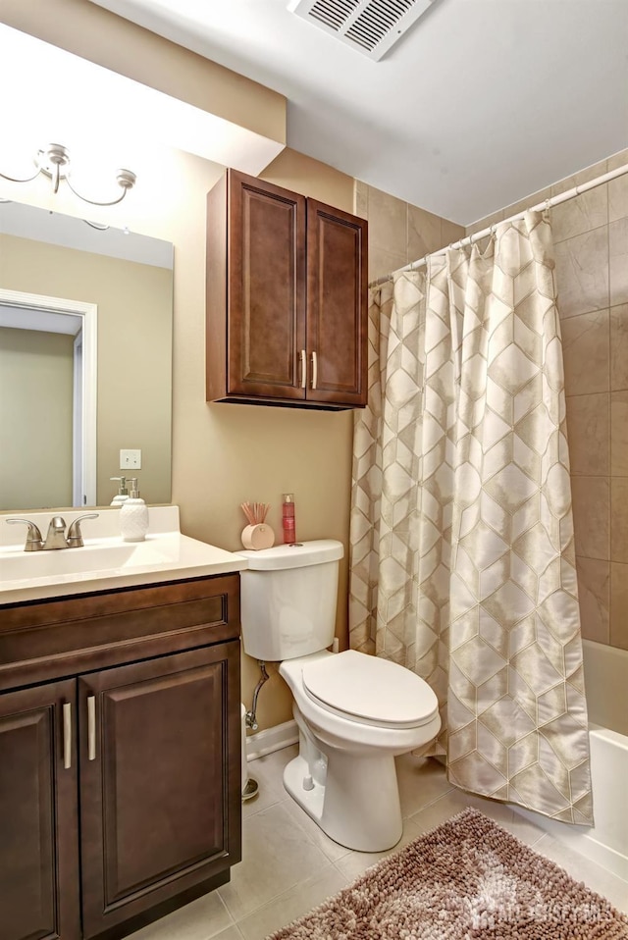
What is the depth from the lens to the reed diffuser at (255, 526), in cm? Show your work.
Edge pixels: (257, 502), (257, 551)
Actual span across the line of sight ~ 18.6 cm
Apparent span = 551 - 502 = 49 px
Focal length ~ 500 px
Depth = focal length * actual span / apparent span = 500 * 18.6 / 49 = 189.8 cm
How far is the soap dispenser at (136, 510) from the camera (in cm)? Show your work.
Edge pixels: (134, 478), (134, 542)
Actual span across the line of sight ~ 20.0 cm
Apparent span = 542 - 478 = 64 px
Depth = focal length * actual span / apparent span = 500 * 20.0 / 64 = 156.2 cm
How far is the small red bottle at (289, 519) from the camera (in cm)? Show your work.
Edge pixels: (288, 494), (289, 545)
Actual span across the line of sight ~ 20.6 cm
Apparent span = sqrt((289 - 288)**2 + (545 - 494)**2) = 51 px
Depth = focal length * actual span / apparent span = 500 * 20.6 / 51 = 202.0 cm
